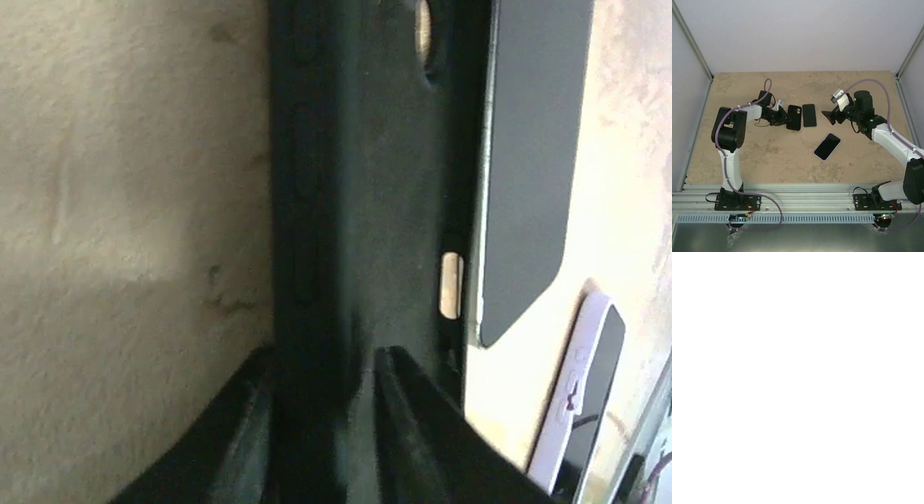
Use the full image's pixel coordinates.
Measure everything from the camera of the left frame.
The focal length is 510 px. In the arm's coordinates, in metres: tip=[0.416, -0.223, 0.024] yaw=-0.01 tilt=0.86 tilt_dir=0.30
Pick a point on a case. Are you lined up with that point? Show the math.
Case: pixel (359, 142)
Where the gripper would land if it went straight down: (328, 373)
Offset right in the image ~ 0.013 m
Offset up in the image ~ 0.042 m
Image right, in the arm's axes = (cos(yaw), sin(yaw)) = (cos(-0.01), sin(-0.01)) = (1.000, -0.010)
Image up, in the arm's axes = (-sin(yaw), cos(yaw)) = (0.010, 1.000)
Move = offset right * image right + offset up * image up = 0.013 * (1.000, -0.010) + 0.042 * (0.010, 1.000) = (0.013, 0.042) m
New position = tip + move = (0.416, -0.223) + (0.013, 0.042) = (0.429, -0.181) m
Length of the move = sqrt(0.013**2 + 0.042**2) = 0.044 m
Lined up (within 0.02 m)? 0.044 >= 0.02, so no
